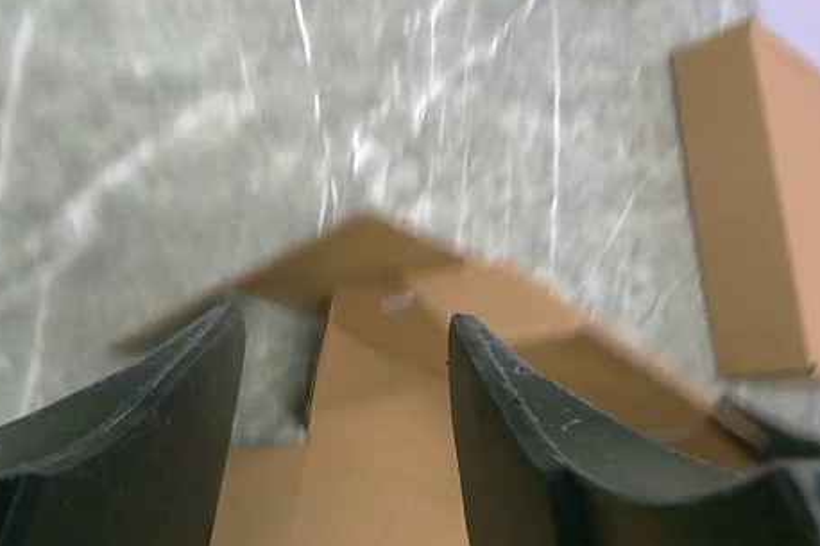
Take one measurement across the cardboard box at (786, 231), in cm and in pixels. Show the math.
Actual span ≈ 26.0 cm
Edge pixels: (752, 22), (811, 377)
Span in pixels = √((811 − 752)² + (377 − 22)²) = 360 px
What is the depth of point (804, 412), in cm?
56.9
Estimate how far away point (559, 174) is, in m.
0.43
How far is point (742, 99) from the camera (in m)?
0.51
